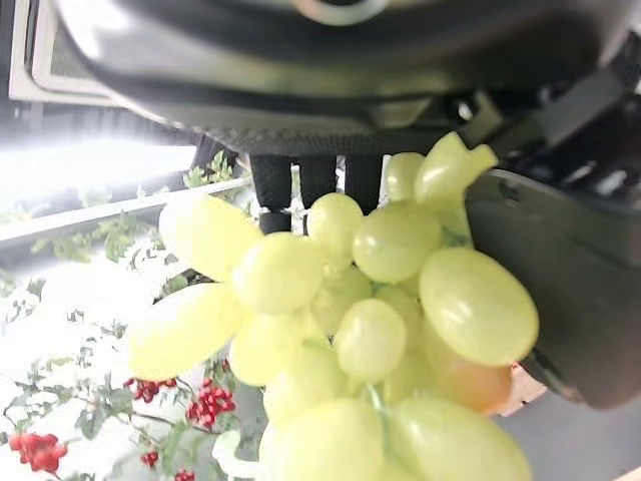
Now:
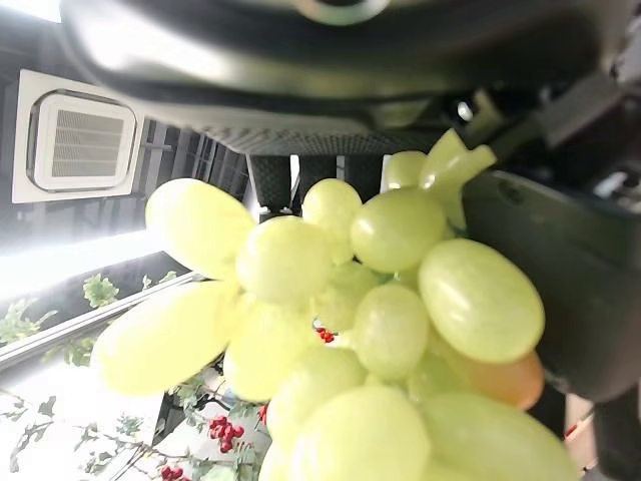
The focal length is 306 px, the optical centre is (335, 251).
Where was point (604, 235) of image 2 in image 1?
on the gripper
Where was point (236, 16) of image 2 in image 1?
on the gripper
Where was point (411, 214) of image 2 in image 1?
moved
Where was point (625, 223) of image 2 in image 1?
on the gripper
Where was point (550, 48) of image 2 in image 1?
on the gripper
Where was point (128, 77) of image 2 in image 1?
on the gripper
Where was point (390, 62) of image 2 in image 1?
on the gripper
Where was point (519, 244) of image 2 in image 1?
on the gripper
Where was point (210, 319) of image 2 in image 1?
moved
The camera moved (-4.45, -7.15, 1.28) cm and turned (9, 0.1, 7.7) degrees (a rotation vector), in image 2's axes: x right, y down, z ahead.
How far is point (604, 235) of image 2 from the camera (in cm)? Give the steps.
Match in image 1: it moves with the camera, so can't triangulate
Depth ≈ 4.6 cm
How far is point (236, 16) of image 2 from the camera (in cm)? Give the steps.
Match in image 1: it moves with the camera, so can't triangulate
Depth ≈ 4.2 cm
